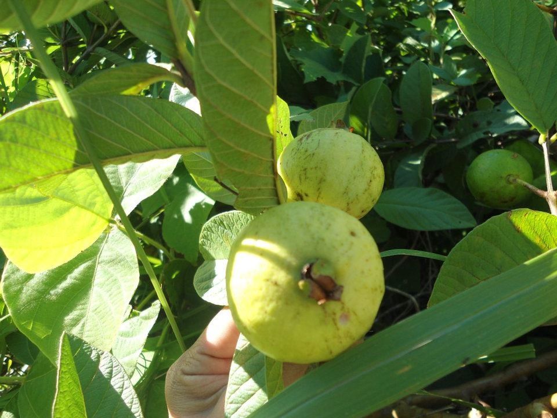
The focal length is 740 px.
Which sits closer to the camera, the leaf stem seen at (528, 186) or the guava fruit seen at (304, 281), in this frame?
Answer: The guava fruit
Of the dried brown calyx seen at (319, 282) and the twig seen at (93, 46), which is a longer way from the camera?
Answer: The twig
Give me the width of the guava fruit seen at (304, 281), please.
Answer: About 2.2 in
